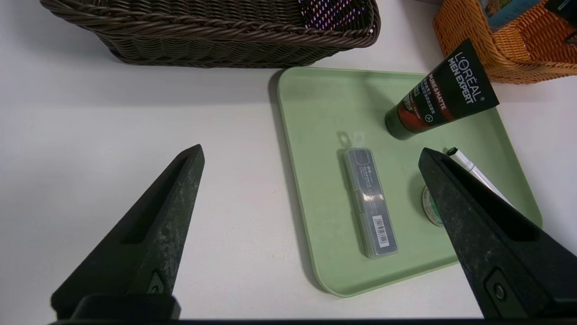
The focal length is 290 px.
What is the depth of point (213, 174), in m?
0.29
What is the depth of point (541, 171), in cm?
48.7
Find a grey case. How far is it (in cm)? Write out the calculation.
Position in the image: (369, 201)
Edge pixels: (355, 148), (384, 256)
Size in the image = sqrt((384 - 355)^2 + (256 - 148)^2) = 112 px
Real size: about 12.5 cm
Distance from the camera = focal length * real size / size in the image = 290 * 12.5 / 112 = 32.4 cm
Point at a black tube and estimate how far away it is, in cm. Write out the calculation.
Position in the image: (444, 93)
Edge pixels: (385, 115), (485, 71)
Size in the image = sqrt((485 - 385)^2 + (115 - 71)^2) = 109 px
Real size: about 12.4 cm
Distance from the camera = focal length * real size / size in the image = 290 * 12.4 / 109 = 33.0 cm
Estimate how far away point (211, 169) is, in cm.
29.5
